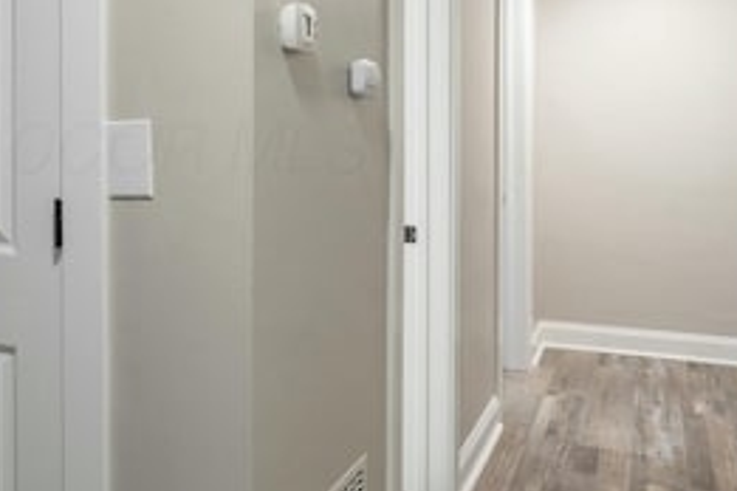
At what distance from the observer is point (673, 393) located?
4.86 meters

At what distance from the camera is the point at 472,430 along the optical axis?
364 cm

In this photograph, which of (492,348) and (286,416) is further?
(492,348)

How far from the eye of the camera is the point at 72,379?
1.63 meters

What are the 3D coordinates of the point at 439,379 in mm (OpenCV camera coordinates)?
(213, 444, 3136)

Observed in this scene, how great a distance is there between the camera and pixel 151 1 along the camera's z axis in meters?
1.50

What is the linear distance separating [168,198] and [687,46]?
177 inches

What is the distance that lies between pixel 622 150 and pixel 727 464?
2.17m

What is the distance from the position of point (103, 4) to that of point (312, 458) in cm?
102

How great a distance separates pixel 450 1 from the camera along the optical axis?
2942mm

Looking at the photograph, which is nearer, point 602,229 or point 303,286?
point 303,286

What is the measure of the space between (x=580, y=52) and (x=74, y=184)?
4467mm

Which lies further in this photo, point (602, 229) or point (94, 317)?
point (602, 229)

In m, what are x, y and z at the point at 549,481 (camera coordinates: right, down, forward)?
(0.63, 0.86, 3.58)

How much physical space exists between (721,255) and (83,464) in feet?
15.1

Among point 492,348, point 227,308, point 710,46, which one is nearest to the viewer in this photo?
point 227,308

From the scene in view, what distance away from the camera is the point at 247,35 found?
146cm

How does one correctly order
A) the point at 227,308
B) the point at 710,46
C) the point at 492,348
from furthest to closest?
the point at 710,46 > the point at 492,348 > the point at 227,308

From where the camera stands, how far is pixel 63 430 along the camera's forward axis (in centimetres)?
165

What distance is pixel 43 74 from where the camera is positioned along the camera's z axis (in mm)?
1579

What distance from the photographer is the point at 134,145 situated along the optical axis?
1.54 meters

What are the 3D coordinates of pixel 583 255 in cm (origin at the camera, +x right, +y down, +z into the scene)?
(125, 3, 569)

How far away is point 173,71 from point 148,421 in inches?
25.6
